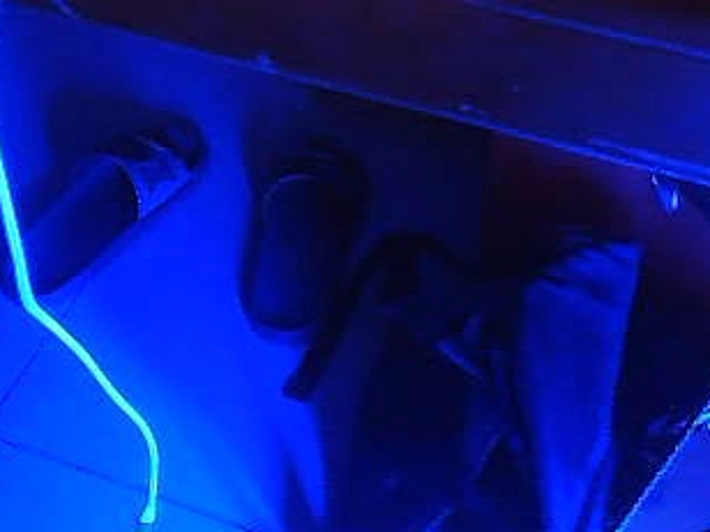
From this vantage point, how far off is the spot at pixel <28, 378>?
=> It's roughly 110.5 cm from the lens.
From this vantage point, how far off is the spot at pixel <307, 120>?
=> It's roughly 135.9 cm from the lens.
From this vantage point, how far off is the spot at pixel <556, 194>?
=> It's roughly 89.5 cm from the lens.
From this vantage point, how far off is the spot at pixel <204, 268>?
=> It's roughly 121.1 cm from the lens.
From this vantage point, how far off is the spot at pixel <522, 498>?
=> It's roughly 67.6 cm from the lens.
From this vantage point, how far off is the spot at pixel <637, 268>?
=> It's roughly 78.9 cm from the lens.
